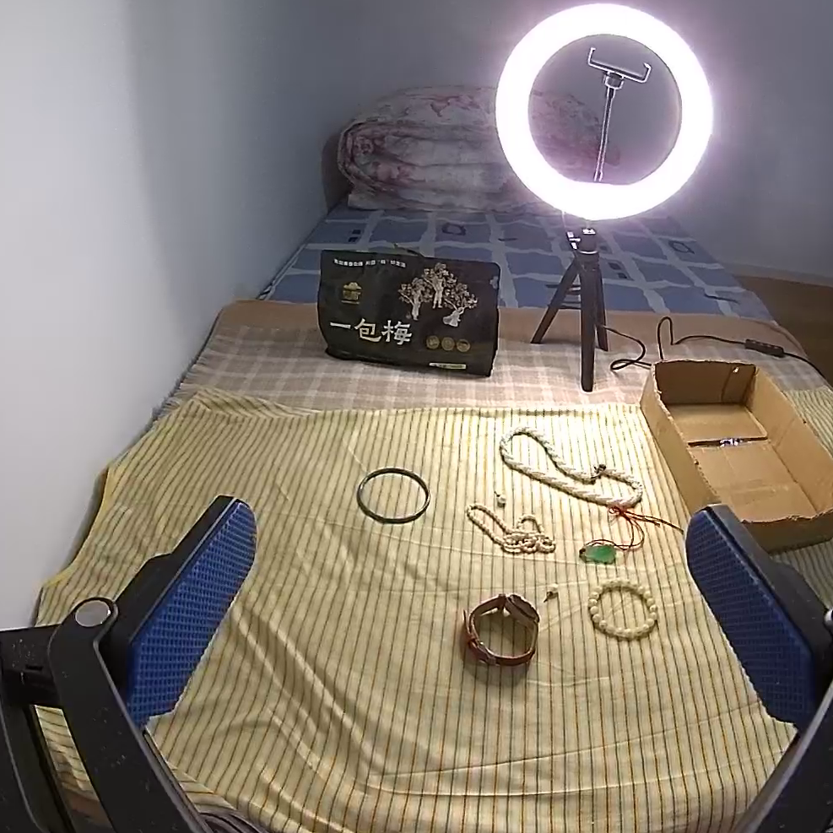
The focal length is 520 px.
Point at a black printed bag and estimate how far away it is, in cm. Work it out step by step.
Position in the image: (410, 322)
Opposite edges: (317, 298), (498, 320)
Span in the image = √((498 − 317)² + (320 − 298)²) = 182 px
Real span ≈ 24.0 cm
Depth = focal length × real span ÷ span in the image = 520 × 24.0 ÷ 182 = 68.6 cm
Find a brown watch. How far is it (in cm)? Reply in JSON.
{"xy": [500, 630], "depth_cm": 37.6}
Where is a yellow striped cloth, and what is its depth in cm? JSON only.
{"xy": [313, 626], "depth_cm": 36.5}
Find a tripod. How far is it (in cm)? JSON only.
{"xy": [590, 295], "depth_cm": 65.7}
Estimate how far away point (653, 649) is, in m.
0.35
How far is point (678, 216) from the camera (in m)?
1.91
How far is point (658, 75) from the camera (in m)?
0.51
